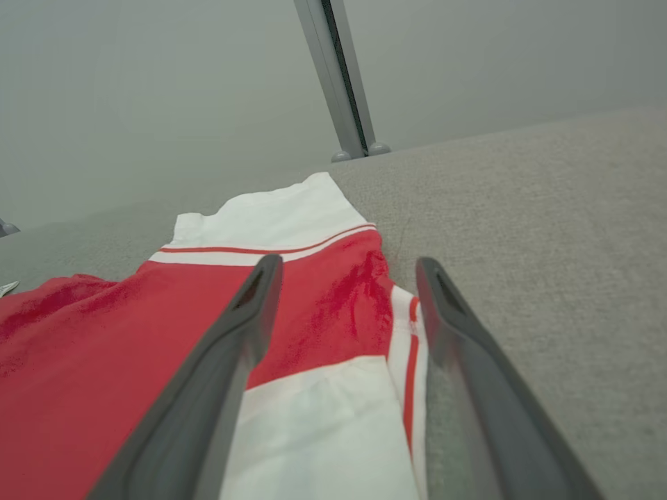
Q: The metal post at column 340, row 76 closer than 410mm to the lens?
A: nope
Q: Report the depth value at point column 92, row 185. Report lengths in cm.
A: Looks like 77.9cm.
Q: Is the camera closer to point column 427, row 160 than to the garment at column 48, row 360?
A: nope
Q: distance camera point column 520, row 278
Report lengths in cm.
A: The depth is 15.5cm.
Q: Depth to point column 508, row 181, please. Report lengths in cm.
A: Depth: 21.6cm.
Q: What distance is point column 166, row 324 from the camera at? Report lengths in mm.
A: 191mm or so.
